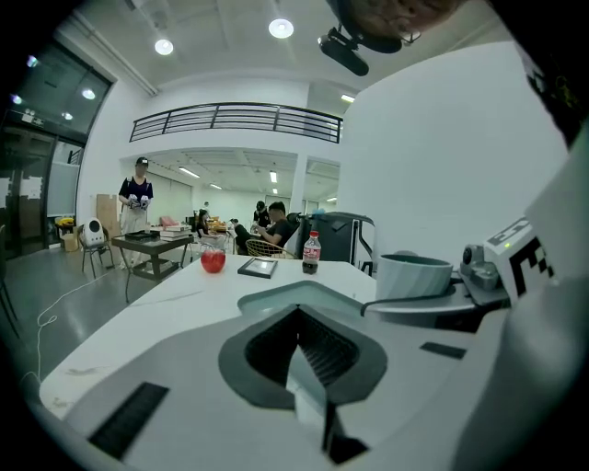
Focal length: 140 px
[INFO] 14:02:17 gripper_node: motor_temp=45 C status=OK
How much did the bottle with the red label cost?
The photo doesn't show what the bottle cost, so I can't tell.
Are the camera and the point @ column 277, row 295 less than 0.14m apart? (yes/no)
no
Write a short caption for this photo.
Gripper view of a white table indoors
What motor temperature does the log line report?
45 C
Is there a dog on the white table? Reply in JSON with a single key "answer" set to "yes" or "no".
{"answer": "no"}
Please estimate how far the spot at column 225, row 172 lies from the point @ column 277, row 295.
It's about 5.12m.
